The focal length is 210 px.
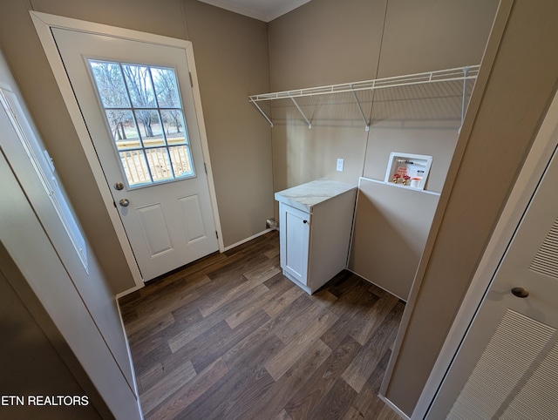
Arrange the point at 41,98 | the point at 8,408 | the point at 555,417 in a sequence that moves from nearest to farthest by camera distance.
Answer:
1. the point at 8,408
2. the point at 555,417
3. the point at 41,98

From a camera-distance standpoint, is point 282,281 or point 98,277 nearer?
point 98,277

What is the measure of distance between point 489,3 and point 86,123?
2.54 metres

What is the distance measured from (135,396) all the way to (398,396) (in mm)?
1442

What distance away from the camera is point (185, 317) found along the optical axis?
174 centimetres

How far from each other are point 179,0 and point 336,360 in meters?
2.94

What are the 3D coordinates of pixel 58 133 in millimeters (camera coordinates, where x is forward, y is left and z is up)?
(1432, 1507, 522)

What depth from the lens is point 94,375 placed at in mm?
631

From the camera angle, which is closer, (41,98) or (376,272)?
(41,98)

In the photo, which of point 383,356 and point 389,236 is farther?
point 389,236

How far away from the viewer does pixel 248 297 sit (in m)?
1.91

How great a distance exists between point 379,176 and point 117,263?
7.85ft

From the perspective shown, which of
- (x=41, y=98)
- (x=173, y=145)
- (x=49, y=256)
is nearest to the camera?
(x=49, y=256)

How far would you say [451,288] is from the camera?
0.81m

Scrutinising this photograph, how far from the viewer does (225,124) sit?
2188 mm

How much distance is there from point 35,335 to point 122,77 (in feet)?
5.93

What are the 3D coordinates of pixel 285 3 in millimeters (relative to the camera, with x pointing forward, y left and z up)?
(1889, -59, 1870)

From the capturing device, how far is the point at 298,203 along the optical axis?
5.38 feet

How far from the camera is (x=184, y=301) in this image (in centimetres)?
189

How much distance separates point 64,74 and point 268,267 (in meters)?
2.20

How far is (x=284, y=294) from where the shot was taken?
1.94 meters

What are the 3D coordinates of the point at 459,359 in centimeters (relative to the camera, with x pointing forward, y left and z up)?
(85, -73, -60)

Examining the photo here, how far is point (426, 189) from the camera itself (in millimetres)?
1493
